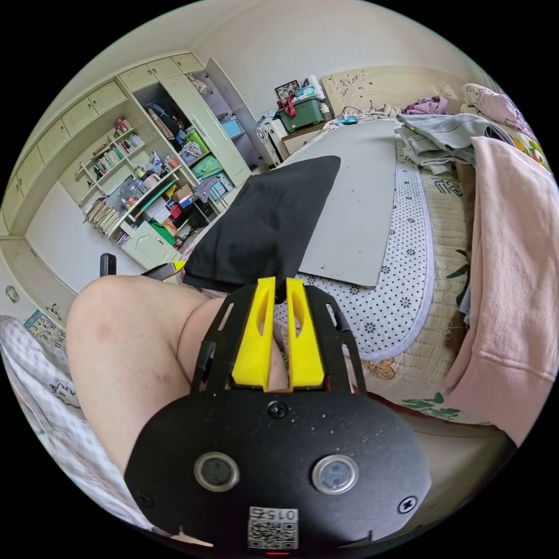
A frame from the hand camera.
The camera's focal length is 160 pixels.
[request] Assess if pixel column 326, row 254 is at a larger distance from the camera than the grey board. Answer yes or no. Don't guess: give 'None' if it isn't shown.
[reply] no
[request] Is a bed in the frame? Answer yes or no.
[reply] yes
